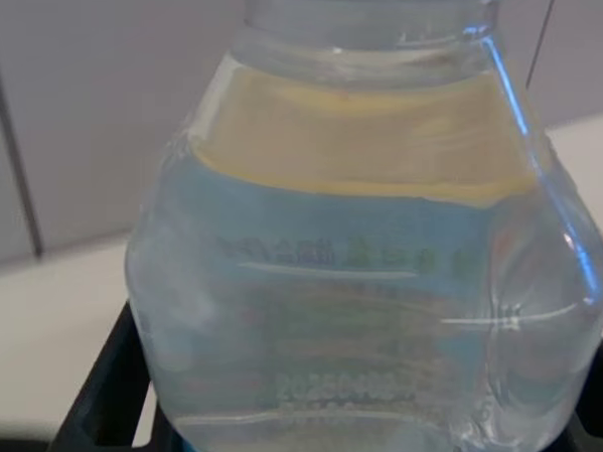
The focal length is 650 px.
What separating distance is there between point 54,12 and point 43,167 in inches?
3.61

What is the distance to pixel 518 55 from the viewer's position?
1.724ft

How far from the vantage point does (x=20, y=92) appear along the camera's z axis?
359mm

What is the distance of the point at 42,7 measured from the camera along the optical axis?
34.0 cm

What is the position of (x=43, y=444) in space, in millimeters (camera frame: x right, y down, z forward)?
(-122, 104, 299)

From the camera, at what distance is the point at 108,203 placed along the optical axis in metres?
0.423

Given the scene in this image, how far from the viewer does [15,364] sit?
0.355 metres

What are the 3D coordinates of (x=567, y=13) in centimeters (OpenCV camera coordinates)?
(21.0, -16.7, 52.6)

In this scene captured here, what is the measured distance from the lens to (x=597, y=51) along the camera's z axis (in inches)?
22.49

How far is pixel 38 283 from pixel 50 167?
7.6 centimetres

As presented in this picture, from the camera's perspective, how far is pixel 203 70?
0.405 meters

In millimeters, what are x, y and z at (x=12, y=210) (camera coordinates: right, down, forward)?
(-176, -9, 394)

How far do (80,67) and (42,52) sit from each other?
21 millimetres

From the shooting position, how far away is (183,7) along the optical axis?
37.7 centimetres

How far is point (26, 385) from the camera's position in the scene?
13.54 inches
